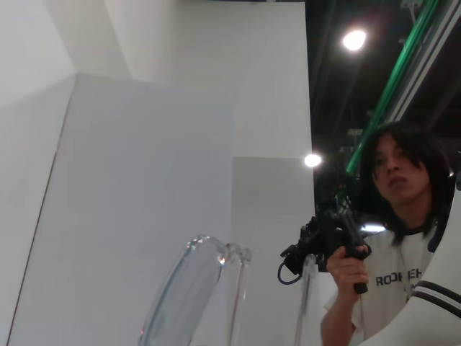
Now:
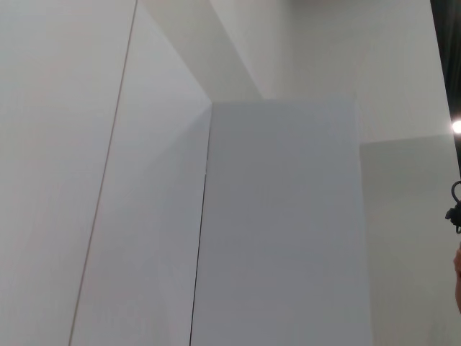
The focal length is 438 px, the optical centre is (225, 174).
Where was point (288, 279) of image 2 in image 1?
[139, 282]
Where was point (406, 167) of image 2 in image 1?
[268, 186]
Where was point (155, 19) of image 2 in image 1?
out of view
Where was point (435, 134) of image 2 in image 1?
[296, 159]
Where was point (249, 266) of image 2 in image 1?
[95, 265]
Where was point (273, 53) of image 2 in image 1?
[154, 50]
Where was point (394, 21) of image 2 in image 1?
[272, 48]
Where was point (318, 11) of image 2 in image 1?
[204, 22]
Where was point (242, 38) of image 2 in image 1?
[122, 21]
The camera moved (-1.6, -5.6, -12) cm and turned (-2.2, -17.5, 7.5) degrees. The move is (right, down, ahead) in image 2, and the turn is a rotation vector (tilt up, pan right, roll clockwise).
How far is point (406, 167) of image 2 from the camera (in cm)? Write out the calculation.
In image 1: (268, 186)
Lens distortion: small
Corrected for the turn = (268, 186) rotated by (2.2, 17.5, -7.5) degrees = (412, 154)
Disparity in y = 154 - 167 = -13 px
Pixels from centre = 154 - 174 = -20 px
Depth = (focal length * move down - pixels from centre * move ahead) / disparity = (438 * (-5.6) - (-20) * (-12)) / (-13) = (-2452.8 - 240) / (-13) = -2692.8 / (-13) = 207.1 cm
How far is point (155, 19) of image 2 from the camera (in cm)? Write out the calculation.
In image 1: out of view, so can't triangulate
Estimated depth: about 107.0 cm
